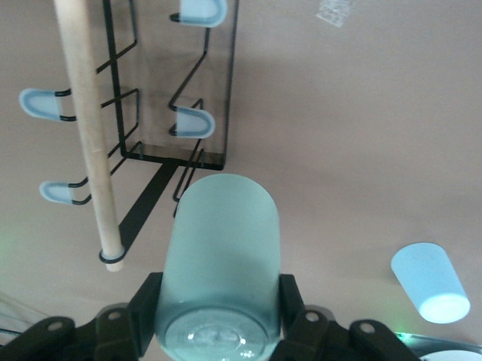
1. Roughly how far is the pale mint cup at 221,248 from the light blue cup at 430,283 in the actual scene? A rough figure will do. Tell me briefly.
About 347 mm.
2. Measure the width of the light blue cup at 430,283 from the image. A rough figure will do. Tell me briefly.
Something like 69 mm.
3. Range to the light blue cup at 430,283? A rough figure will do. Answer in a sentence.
I'd estimate 363 mm.
